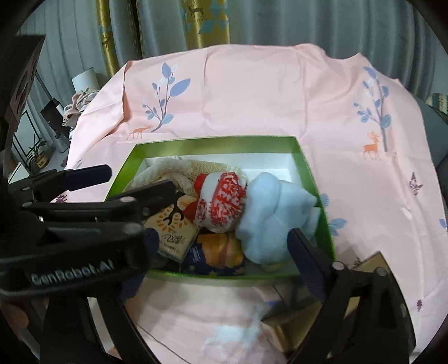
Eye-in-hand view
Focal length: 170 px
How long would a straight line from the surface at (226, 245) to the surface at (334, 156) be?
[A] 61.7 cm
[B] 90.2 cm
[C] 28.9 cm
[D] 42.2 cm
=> C
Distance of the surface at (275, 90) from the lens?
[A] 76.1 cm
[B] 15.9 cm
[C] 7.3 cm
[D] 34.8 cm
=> D
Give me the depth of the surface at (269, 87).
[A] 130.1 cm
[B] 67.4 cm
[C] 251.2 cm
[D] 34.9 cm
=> D
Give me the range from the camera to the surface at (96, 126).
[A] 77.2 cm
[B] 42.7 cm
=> B
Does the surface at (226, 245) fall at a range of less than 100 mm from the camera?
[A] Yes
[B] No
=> B
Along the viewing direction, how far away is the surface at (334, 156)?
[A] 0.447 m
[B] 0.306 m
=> B
